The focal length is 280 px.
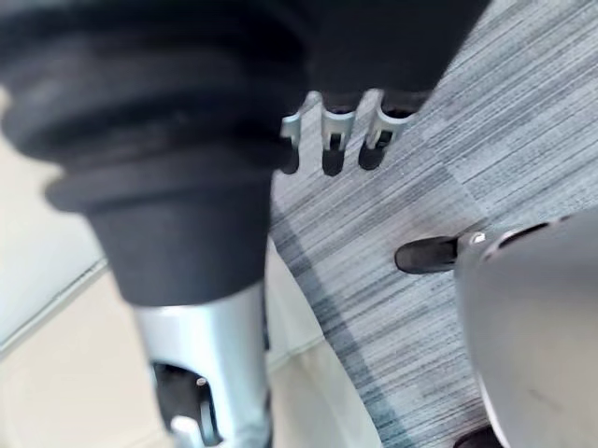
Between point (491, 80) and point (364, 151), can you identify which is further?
point (491, 80)

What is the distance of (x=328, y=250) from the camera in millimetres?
594

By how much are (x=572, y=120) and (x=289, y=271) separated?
56.7cm

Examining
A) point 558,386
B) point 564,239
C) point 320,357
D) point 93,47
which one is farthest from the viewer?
point 320,357

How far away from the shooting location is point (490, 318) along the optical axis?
15.1 cm

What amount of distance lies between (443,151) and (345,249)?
0.26m

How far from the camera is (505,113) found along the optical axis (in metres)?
0.50

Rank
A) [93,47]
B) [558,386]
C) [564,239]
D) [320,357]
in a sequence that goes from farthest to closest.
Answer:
1. [320,357]
2. [564,239]
3. [558,386]
4. [93,47]

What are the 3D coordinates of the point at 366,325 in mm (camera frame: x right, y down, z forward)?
(150, 179, 554)

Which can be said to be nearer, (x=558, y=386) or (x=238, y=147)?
(x=238, y=147)

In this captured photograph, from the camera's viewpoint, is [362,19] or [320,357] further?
[320,357]

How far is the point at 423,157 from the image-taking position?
0.54 metres

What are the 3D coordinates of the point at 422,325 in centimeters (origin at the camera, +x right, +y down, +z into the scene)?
(24.6, 16.9, 52.3)

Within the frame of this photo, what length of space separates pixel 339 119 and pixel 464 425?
0.61 meters

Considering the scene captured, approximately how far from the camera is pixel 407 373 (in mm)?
526

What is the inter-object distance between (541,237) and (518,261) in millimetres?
19

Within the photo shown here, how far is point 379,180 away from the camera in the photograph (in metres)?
0.57

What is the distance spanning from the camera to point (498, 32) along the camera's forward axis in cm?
51.9

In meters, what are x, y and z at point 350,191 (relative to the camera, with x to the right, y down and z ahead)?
(0.126, -0.090, 0.590)

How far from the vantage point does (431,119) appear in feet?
1.79

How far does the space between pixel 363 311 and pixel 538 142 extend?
42.8 centimetres

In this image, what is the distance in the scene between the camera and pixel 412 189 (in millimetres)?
547

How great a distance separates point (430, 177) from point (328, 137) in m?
0.46
